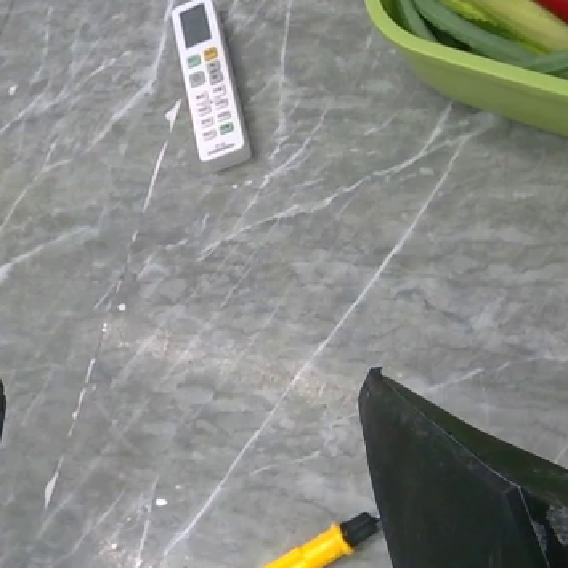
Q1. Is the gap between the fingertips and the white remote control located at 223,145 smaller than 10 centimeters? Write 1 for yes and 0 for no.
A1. 0

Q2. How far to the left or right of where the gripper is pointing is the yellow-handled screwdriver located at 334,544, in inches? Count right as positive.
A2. 3.1

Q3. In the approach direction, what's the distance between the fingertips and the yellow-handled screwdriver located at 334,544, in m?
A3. 0.044

